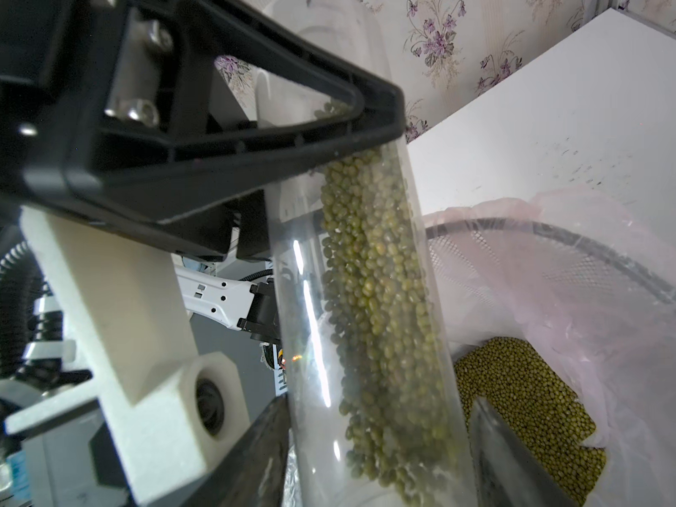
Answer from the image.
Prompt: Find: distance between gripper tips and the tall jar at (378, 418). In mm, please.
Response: 7 mm

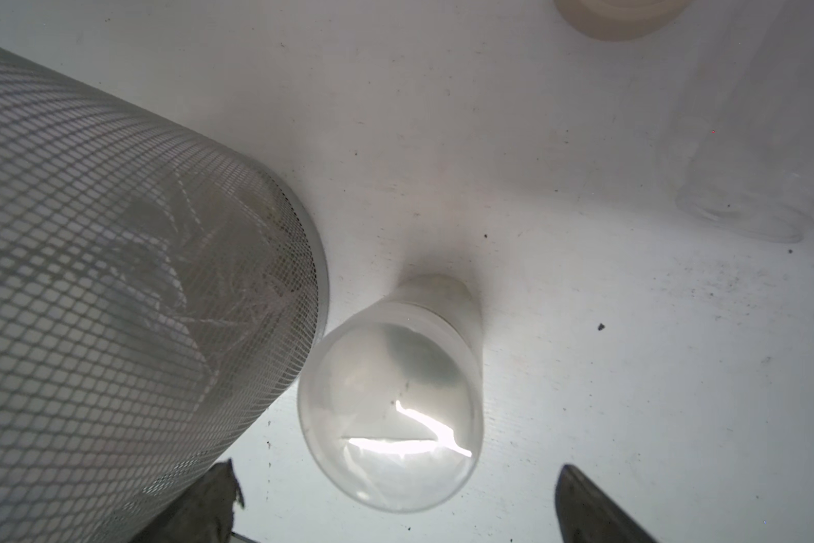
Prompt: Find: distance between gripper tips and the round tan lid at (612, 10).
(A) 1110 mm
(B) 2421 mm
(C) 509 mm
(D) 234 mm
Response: (D) 234 mm

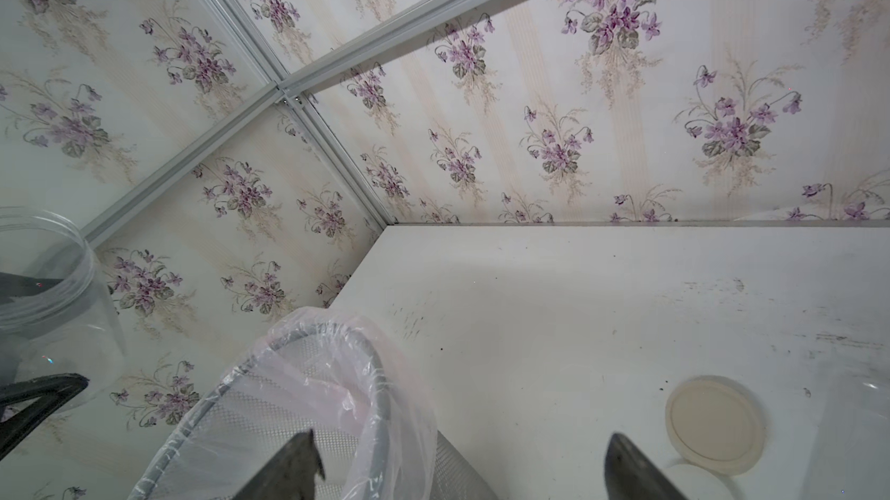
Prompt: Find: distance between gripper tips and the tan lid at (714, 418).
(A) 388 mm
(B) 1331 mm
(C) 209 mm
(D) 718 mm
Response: (A) 388 mm

